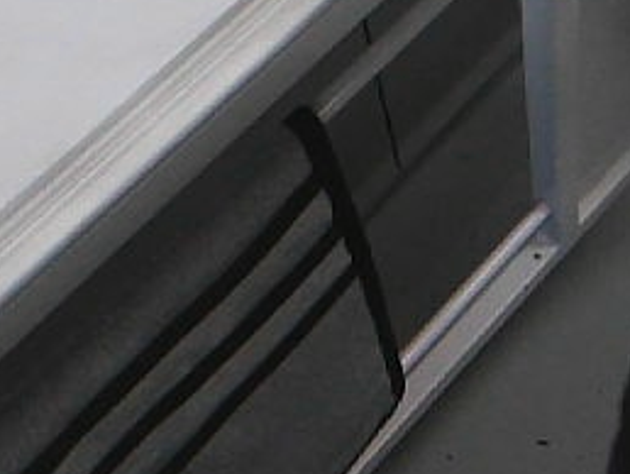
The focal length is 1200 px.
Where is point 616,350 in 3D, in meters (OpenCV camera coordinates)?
(0.285, 0.105, 1.175)

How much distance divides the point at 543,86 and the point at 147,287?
0.268 metres

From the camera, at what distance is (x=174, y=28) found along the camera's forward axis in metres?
0.333

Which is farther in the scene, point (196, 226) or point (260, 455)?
point (260, 455)

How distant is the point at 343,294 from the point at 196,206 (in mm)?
130

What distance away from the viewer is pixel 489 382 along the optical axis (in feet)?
3.861

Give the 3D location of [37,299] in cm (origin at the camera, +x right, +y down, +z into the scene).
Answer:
(-7.7, 1.7, 34.0)

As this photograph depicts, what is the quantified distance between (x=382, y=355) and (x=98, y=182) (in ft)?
1.050

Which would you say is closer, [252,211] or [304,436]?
[252,211]

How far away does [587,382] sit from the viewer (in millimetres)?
1164

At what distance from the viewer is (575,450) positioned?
1137mm

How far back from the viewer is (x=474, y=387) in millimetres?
1176

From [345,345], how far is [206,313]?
12.9cm

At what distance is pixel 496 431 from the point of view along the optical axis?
3.791ft

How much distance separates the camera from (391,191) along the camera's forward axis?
119.9 cm

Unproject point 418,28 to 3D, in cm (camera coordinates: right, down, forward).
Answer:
(4.3, -8.5, 48.5)

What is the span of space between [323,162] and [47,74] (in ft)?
0.573

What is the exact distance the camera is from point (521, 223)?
28.73 inches

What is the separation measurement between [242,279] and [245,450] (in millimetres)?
119

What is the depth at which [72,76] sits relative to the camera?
0.322m
